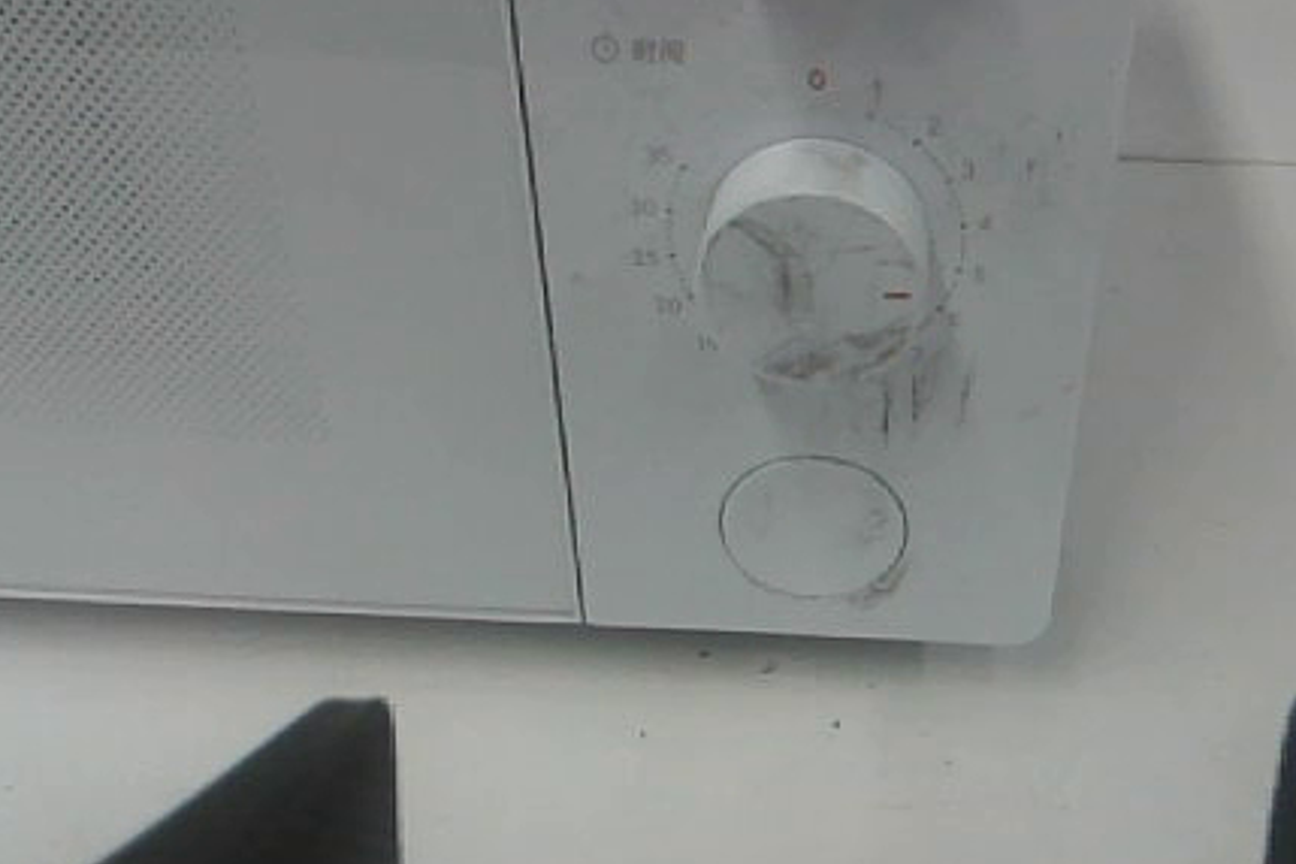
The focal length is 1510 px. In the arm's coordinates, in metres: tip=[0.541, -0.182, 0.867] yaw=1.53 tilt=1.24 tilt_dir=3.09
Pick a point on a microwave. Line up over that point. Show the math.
Microwave: at (460, 182)
Going straight down, the gripper lands: below the image
Error right in the image ≈ -0.058 m
Error up in the image ≈ 0.143 m
Image right, in the arm's axes = (cos(yaw), sin(yaw)) = (cos(1.53), sin(1.53)) = (0.041, 0.999)
Image up, in the arm's axes = (-sin(yaw), cos(yaw)) = (-0.999, 0.041)
Move = error right · image right + error up · image up = -0.058 · (0.041, 0.999) + 0.143 · (-0.999, 0.041) = (-0.145, -0.052) m
Goal = tip + move = (0.541, -0.182) + (-0.145, -0.052) = (0.396, -0.234) m
Length of the move = √((-0.145)² + (-0.052)²) = 0.154 m
Lined up before moving (within 0.02 m)? 0.154 ≥ 0.02, so no
